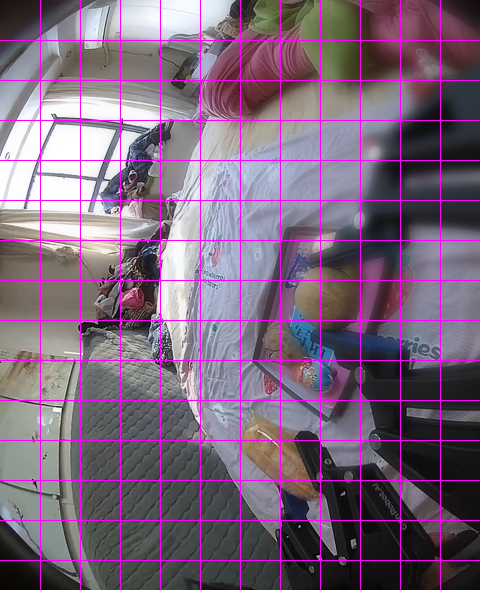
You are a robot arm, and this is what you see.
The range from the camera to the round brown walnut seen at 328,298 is 102 millimetres.
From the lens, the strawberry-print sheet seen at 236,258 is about 630 millimetres away.
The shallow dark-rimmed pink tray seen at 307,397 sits 386 millimetres from the camera.
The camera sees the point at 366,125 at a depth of 313 millimetres.
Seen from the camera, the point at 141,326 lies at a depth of 1635 millimetres.
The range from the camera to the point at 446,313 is 214 millimetres.
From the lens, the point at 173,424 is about 808 millimetres away.
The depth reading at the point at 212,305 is 733 millimetres.
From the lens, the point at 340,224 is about 375 millimetres away.
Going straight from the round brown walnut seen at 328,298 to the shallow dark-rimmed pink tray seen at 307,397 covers 345 millimetres.
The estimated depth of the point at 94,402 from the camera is 794 millimetres.
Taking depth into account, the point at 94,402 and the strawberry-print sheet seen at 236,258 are 981 millimetres apart.
